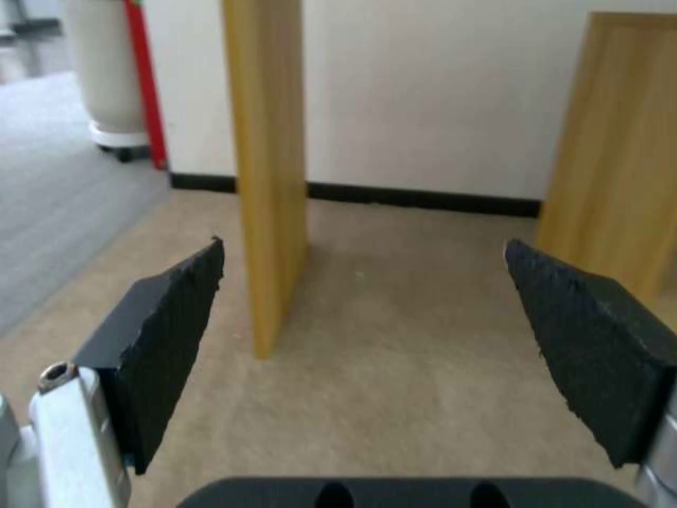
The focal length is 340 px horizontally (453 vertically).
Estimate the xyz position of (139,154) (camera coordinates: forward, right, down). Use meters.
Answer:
(1.532, -0.905, -0.339)

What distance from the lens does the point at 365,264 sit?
3.073 feet

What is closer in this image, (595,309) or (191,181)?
(595,309)

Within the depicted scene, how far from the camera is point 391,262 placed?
0.943 m

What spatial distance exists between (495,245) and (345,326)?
53.4cm

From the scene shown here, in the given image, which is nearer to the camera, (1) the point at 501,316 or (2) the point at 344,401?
(2) the point at 344,401

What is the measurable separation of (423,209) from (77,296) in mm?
1019

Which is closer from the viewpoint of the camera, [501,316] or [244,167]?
[244,167]

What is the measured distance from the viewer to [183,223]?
1.097m

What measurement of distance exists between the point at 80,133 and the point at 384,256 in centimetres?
179.5

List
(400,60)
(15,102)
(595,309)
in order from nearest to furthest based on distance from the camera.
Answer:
(595,309), (400,60), (15,102)

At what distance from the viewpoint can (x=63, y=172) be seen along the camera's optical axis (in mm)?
1399

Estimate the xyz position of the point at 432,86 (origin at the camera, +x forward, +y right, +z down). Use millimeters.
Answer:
(1036, 287, -384)

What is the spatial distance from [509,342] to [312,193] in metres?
0.740

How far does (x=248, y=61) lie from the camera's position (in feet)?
1.653

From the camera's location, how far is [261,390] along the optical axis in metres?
0.637

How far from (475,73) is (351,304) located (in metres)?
0.649

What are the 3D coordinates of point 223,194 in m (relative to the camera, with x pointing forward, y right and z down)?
(1.259, -0.427, -0.165)

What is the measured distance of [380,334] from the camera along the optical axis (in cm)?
74.4

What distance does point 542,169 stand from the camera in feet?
3.510

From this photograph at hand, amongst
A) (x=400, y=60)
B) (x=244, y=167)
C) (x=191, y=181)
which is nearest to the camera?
(x=244, y=167)

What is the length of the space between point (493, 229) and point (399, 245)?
0.326 metres

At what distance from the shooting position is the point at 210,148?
121.5cm
